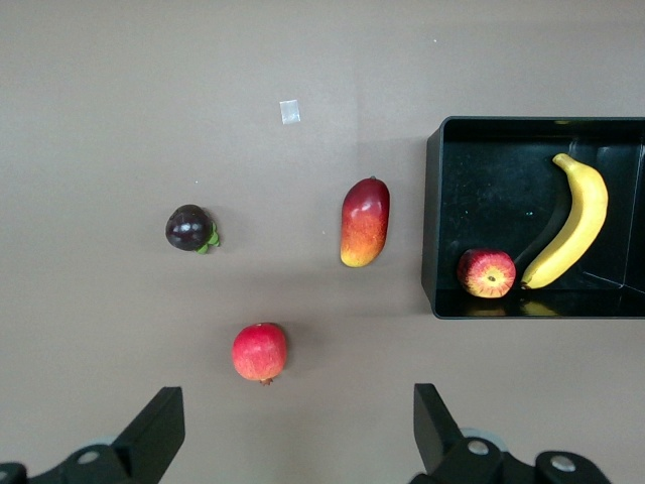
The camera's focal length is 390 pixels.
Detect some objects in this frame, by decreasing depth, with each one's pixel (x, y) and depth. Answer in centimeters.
- black plastic tray: [495, 182]; 54.8 cm
- red pomegranate: [259, 351]; 52.1 cm
- yellow banana: [587, 217]; 51.6 cm
- red apple: [483, 272]; 50.6 cm

